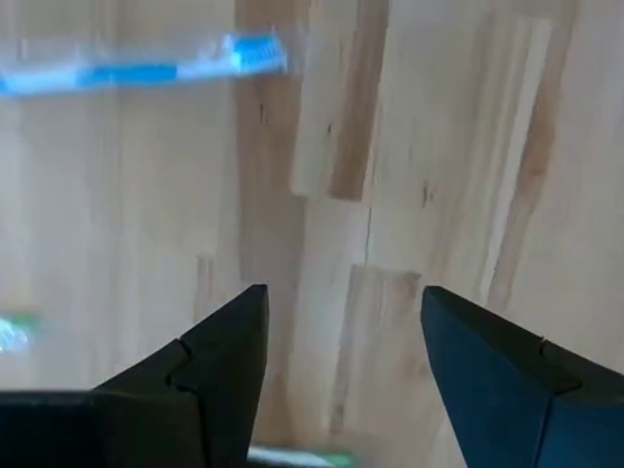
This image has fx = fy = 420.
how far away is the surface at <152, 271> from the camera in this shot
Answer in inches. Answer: Roughly 11 in.
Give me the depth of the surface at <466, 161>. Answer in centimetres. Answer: Roughly 26 cm.
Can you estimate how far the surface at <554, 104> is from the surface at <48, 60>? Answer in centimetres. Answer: Roughly 31 cm.
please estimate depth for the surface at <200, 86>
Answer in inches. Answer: Roughly 10 in.
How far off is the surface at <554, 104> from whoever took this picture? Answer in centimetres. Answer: Roughly 25 cm.
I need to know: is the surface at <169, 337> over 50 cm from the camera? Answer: No.
